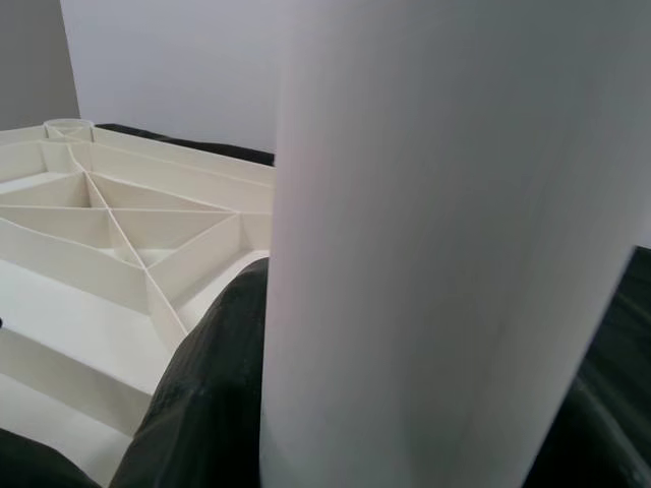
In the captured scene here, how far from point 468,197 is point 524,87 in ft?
0.045

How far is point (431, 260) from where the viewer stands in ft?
0.175

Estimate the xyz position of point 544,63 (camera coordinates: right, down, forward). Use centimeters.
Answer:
(2.4, -2.0, 4.5)

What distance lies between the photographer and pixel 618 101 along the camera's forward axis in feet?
0.153

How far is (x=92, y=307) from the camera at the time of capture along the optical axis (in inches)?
11.11

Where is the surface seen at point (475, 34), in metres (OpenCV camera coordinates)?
(0.017, -0.023, 0.045)

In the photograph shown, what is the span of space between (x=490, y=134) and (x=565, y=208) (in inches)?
0.54

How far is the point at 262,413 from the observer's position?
0.059 m

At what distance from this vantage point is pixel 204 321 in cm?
6.6

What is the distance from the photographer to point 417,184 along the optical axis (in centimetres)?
5.1

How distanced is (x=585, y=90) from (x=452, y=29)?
1.7cm

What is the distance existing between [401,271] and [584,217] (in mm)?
24

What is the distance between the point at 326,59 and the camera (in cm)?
5.2

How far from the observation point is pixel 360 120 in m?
0.052

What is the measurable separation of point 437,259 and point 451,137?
15 millimetres

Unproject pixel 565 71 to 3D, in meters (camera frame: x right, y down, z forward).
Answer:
(0.027, -0.019, 0.045)

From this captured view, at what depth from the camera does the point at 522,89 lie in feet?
0.151
